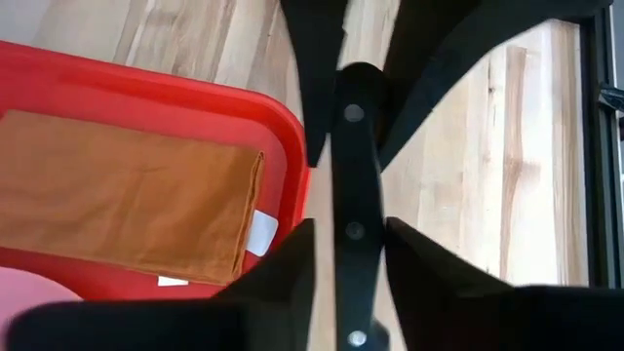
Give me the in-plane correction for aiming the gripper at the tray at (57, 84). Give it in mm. Left 253 millimeters and up 34 millimeters
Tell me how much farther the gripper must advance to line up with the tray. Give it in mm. About 208 millimeters
